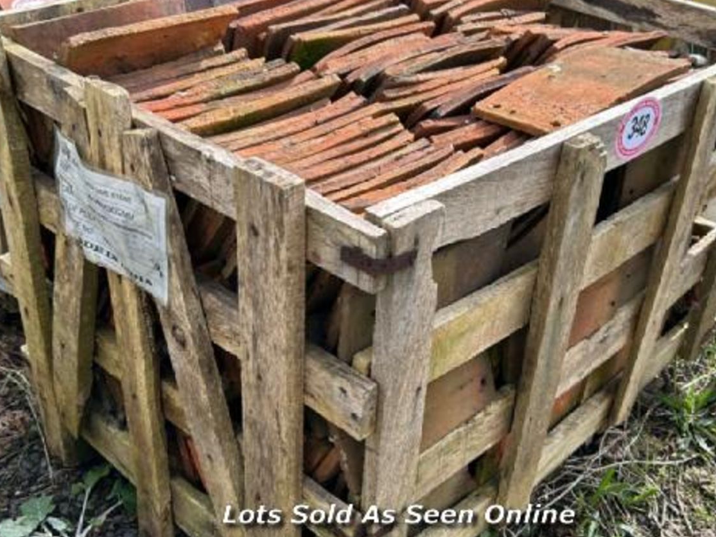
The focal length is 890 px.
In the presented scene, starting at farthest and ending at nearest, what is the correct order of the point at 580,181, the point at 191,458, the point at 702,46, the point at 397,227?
the point at 702,46 > the point at 191,458 > the point at 580,181 > the point at 397,227

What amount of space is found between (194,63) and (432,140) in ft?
2.52

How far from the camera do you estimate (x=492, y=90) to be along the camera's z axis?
2.62 meters

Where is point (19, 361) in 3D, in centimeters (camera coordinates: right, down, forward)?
(-143, 39, 382)

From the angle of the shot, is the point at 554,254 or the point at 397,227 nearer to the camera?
the point at 397,227

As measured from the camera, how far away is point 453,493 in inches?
107

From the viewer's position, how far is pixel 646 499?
10.7 feet

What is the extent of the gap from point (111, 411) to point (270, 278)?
1.32 m

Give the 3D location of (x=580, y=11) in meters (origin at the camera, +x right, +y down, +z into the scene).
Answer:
(0.89, -1.03, 3.53)

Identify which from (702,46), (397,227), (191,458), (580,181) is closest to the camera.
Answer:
(397,227)

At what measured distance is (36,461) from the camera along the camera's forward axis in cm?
330

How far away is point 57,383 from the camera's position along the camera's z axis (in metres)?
2.96

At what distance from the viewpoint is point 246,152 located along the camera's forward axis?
2167mm

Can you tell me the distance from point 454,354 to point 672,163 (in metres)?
1.18

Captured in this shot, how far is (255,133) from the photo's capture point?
2273 mm

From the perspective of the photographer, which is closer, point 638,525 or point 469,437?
point 469,437

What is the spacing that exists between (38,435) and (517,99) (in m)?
2.20

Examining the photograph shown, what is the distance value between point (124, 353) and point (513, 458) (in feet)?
3.90

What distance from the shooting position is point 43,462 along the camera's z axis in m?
3.29

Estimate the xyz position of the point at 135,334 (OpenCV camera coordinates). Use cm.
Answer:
(-61, 18, 248)

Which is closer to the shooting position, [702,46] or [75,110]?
[75,110]

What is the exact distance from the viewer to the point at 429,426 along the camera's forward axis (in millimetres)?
2350

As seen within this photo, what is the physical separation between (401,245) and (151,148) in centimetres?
70
